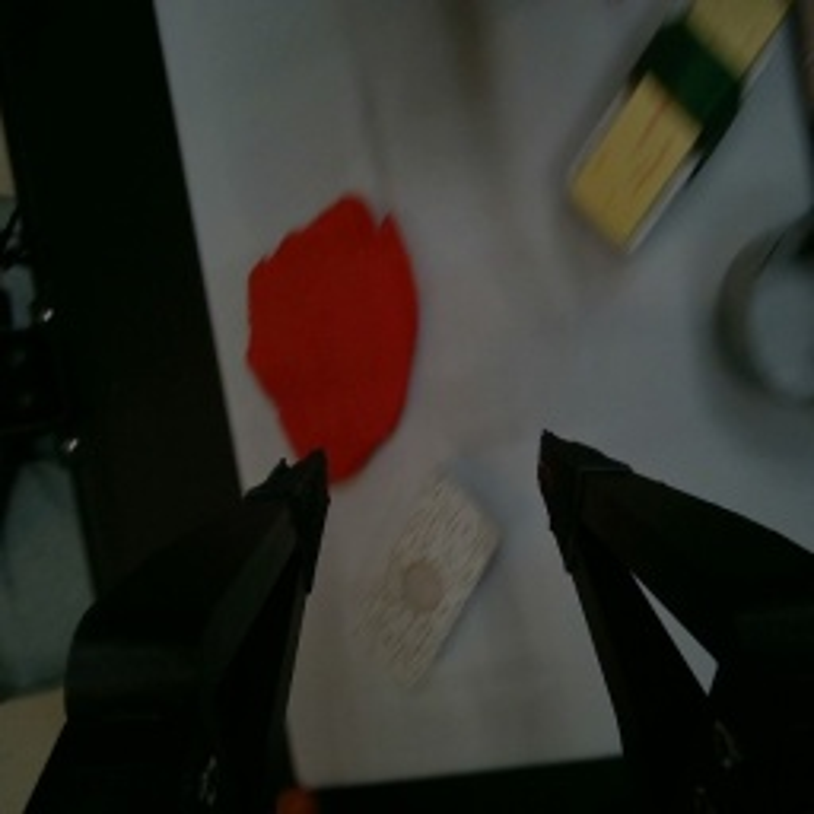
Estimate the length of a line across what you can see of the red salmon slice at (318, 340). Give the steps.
True size ≈ 8.5 cm
Edges: (249, 340), (414, 340)
Size in the image = 414 − 249 = 165 px
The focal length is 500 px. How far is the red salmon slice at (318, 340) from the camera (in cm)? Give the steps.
Distance = focal length × true size ÷ size in the image = 500 × 8.5 ÷ 165 = 25.8 cm
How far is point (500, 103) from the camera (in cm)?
24.5
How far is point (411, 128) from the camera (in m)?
0.25
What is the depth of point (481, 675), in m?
0.24
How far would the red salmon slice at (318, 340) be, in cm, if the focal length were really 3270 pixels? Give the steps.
Distance = focal length × true size ÷ size in the image = 3270 × 8.5 ÷ 165 = 168.5 cm
